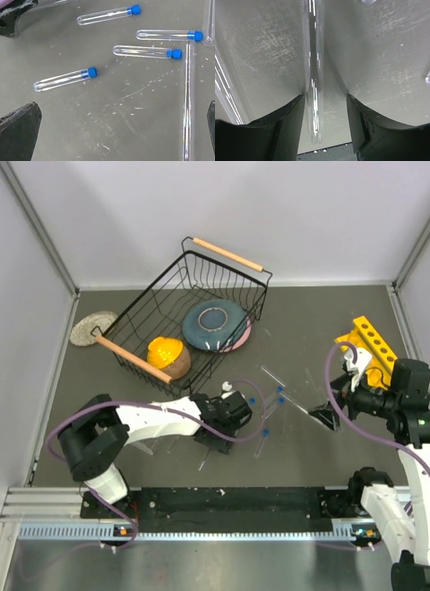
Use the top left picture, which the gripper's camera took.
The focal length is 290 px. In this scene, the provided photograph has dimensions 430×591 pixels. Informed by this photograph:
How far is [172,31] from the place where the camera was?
1.215ft

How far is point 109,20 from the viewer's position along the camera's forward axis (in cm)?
39.4

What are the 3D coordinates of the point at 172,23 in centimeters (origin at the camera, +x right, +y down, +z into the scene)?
(8.8, -7.7, 37.6)

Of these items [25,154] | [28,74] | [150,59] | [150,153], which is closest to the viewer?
[25,154]

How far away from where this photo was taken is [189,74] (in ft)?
1.16

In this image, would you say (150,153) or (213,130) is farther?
(150,153)

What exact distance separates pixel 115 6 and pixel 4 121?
308 mm

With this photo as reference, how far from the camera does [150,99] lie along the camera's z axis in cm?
35.6

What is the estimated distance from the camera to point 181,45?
365 millimetres

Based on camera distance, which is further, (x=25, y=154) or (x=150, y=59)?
(x=150, y=59)

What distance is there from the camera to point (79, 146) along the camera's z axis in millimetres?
357

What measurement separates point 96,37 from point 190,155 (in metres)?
0.20

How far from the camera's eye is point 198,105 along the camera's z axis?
1.125 ft

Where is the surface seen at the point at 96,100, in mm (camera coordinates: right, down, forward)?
(-14, 25, 368)

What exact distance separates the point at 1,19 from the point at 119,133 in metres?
0.20

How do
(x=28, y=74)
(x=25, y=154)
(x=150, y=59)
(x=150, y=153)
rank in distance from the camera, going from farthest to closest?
(x=28, y=74) → (x=150, y=59) → (x=150, y=153) → (x=25, y=154)

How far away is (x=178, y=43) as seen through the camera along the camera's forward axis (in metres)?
0.37

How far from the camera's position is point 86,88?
375 millimetres

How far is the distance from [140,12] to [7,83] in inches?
8.05

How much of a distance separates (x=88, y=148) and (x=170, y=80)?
132 millimetres

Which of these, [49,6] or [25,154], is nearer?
[25,154]

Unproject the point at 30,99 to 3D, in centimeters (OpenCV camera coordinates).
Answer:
(-10.0, 2.5, 38.5)

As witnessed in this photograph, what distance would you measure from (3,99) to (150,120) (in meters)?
0.20
